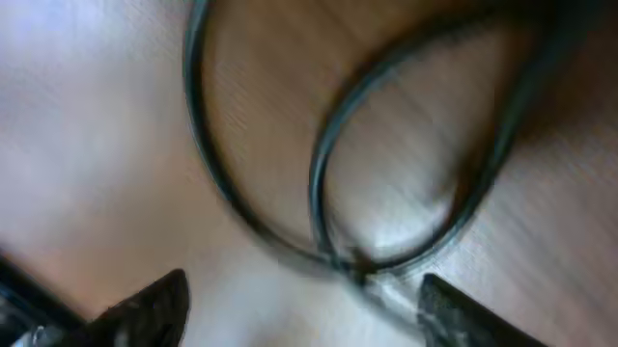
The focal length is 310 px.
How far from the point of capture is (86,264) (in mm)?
236

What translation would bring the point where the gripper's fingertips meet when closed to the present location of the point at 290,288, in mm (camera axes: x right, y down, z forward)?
(-8, 26, 68)

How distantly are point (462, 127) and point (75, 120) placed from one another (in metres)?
0.172

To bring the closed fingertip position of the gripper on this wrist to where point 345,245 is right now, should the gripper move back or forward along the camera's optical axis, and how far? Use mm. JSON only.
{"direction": "forward", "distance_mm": 40}

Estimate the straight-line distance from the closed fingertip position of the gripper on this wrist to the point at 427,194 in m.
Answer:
0.052

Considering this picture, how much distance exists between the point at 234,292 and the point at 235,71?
130mm

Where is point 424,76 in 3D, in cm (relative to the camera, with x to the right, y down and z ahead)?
(3.4, -2.8, 9.0)

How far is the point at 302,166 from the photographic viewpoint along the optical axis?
121mm

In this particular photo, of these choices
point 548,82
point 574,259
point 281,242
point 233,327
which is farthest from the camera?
point 233,327

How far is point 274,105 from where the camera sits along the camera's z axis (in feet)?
0.367

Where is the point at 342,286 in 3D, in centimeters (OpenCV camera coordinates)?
(1.7, 5.4, 14.9)

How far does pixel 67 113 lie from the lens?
6.04 inches

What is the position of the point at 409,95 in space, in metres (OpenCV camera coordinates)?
(0.031, -0.023, 0.094)

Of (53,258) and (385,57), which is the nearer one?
(385,57)

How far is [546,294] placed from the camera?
0.370 ft

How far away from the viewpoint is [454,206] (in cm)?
10.8

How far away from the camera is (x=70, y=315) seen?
29.0 cm

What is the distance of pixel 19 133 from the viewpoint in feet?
0.579

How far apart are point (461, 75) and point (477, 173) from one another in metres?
0.032

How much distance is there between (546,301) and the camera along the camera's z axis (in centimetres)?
11.4

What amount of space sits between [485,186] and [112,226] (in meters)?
0.204

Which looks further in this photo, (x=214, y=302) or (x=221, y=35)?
(x=214, y=302)

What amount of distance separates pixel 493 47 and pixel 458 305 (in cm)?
6.5

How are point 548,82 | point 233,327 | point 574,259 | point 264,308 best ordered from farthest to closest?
point 233,327 > point 264,308 > point 574,259 > point 548,82

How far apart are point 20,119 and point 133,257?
0.102m

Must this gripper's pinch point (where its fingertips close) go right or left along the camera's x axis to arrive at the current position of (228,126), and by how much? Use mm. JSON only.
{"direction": "left", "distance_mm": 30}
